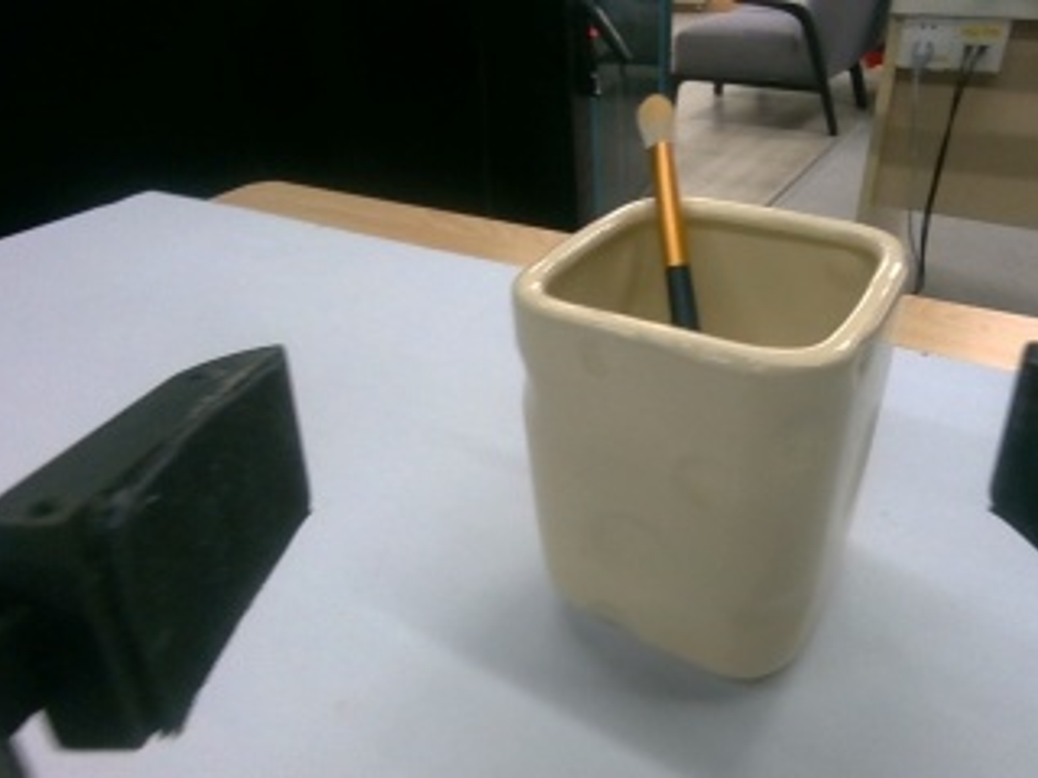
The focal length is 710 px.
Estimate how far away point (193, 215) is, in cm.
52.4
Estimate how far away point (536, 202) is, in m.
1.521
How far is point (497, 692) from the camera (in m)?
0.197
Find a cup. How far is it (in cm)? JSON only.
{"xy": [708, 439], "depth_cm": 14.8}
